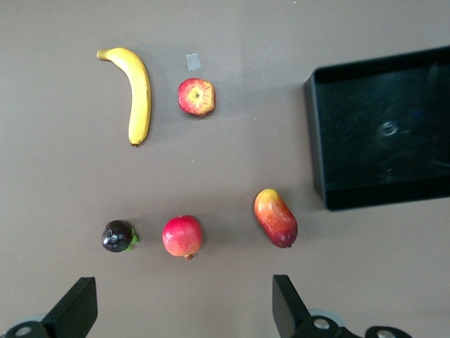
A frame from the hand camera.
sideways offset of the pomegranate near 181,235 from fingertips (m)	0.03 left
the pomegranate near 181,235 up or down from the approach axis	down
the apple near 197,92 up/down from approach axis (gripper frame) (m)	0.16 up
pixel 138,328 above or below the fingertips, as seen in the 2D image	below
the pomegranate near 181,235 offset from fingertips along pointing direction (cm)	39
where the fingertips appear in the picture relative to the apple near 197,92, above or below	below
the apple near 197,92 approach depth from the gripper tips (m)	0.37
